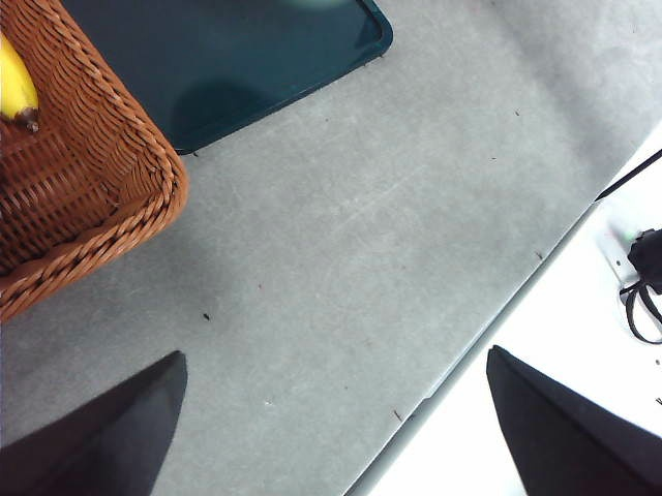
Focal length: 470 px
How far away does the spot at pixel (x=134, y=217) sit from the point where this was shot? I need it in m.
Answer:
I'd estimate 0.265 m.
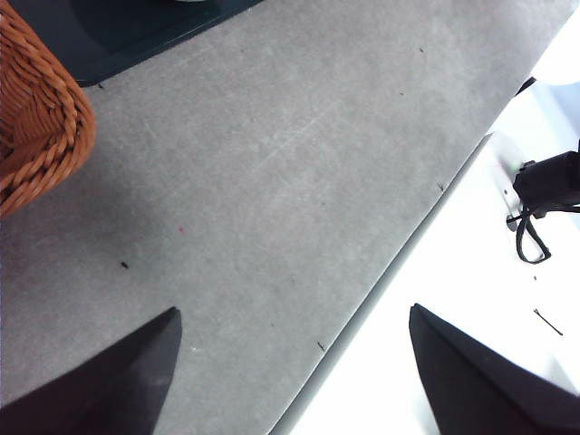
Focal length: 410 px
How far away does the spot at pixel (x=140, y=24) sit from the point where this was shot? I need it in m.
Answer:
I'd estimate 0.299 m.
